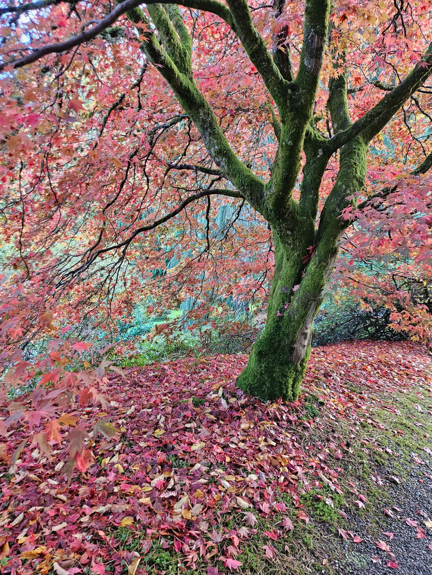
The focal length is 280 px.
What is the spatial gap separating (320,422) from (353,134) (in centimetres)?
328

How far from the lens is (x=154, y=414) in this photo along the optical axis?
10.4ft

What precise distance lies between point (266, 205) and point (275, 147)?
4.82m

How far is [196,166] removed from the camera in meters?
4.04

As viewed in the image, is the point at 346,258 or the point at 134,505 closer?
the point at 134,505

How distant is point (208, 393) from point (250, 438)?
33.0 inches

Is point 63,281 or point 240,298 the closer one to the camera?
point 63,281

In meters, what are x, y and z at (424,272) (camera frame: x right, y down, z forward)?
(4.73, -0.34, 6.36)

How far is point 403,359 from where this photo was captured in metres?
6.14

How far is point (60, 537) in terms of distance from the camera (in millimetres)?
1849

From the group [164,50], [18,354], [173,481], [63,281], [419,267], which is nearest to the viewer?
[18,354]

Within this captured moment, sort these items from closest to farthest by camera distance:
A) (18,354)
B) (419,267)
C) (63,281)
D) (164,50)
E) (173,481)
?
(18,354) → (173,481) → (164,50) → (63,281) → (419,267)

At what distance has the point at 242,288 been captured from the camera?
656 cm

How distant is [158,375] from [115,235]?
2.30m

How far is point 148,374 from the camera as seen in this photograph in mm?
4445

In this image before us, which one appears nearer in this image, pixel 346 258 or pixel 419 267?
pixel 346 258

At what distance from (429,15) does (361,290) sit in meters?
5.02

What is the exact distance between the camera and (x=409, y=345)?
7207mm

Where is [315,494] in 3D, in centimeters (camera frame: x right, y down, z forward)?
(86, 178, 241)

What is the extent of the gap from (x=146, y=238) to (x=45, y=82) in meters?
3.35

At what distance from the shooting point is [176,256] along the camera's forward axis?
247 inches

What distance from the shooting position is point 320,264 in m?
3.00

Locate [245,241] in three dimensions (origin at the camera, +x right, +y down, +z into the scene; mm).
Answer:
(702, -1093, 6656)
